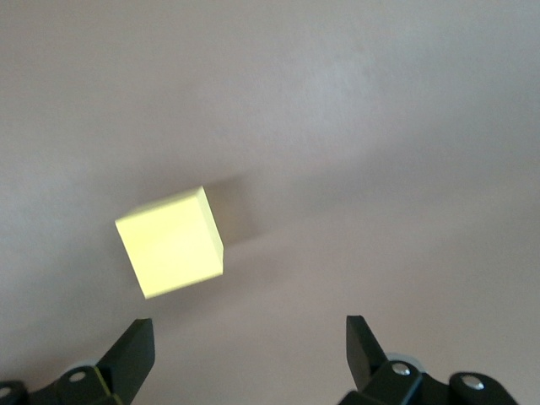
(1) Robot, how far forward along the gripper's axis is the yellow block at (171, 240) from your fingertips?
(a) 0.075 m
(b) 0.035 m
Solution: (a) 0.075 m
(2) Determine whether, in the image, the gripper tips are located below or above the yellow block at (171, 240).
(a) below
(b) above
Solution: (a) below
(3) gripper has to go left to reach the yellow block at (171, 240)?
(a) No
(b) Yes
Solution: (b) Yes
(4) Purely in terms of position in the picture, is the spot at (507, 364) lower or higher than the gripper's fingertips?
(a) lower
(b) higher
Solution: (a) lower
